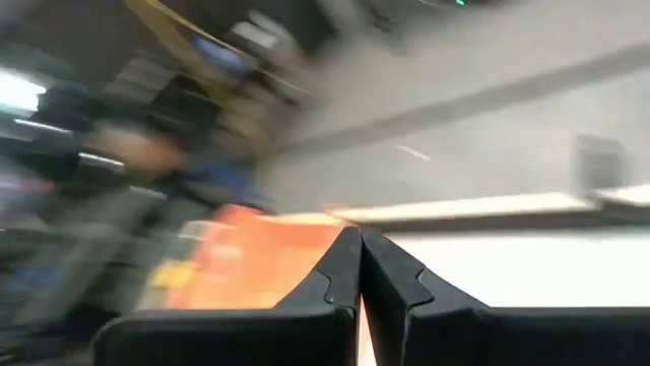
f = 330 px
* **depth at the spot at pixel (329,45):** 3.77 meters
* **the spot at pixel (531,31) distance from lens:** 1.92 meters
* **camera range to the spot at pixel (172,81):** 3.12 meters
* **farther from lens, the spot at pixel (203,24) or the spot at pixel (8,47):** the spot at pixel (203,24)
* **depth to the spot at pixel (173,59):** 3.09 meters
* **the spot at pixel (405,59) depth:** 2.60 meters
